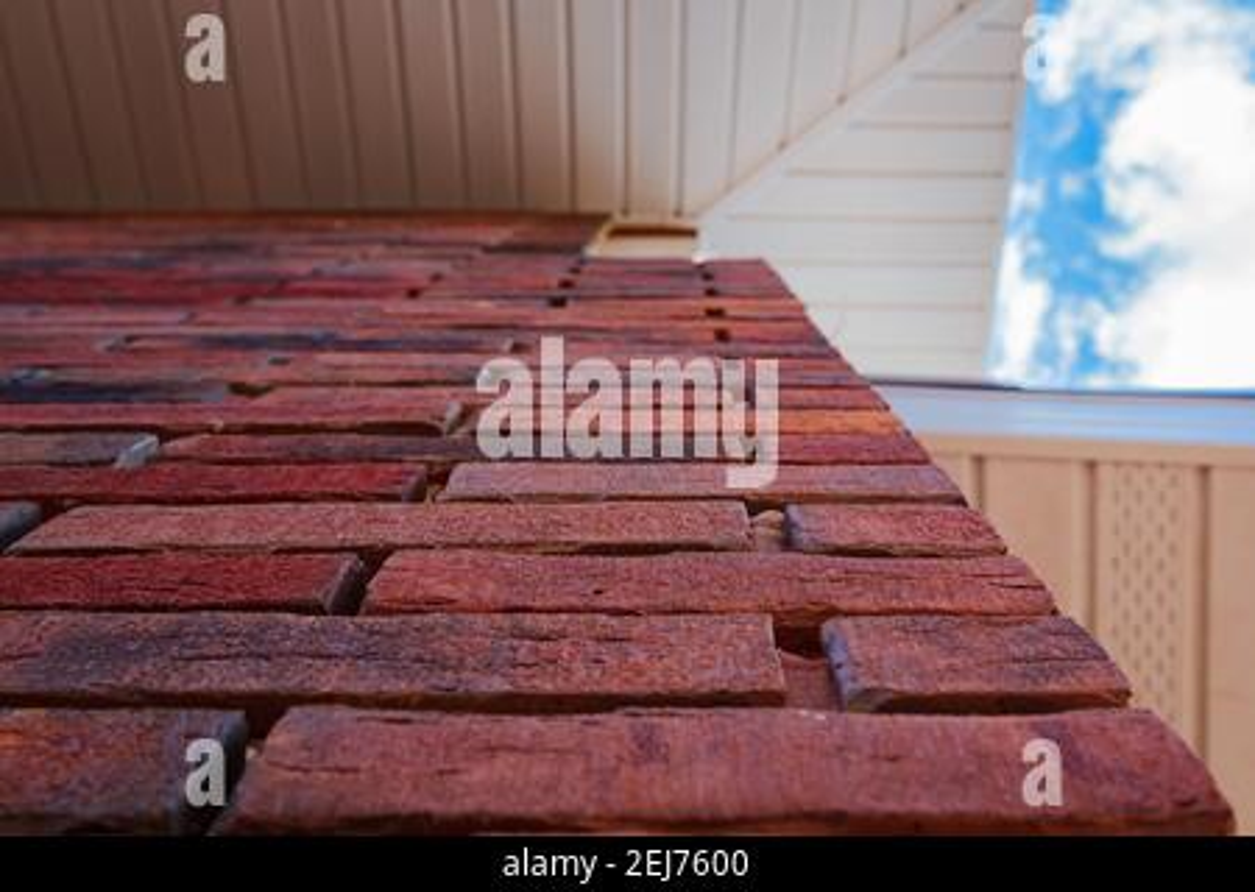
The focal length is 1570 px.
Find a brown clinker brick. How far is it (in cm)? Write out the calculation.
Location: (718, 776)
Edges: (249, 776), (1211, 784)
Span in pixels = √((1211 − 249)² + (784 − 776)²) = 962 px
True span ≈ 21.5 cm
Depth = focal length × true span ÷ span in pixels = 1570 × 21.5 ÷ 962 = 35.1 cm
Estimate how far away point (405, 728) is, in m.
0.363
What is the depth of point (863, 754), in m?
0.355
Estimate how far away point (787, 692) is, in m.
0.374
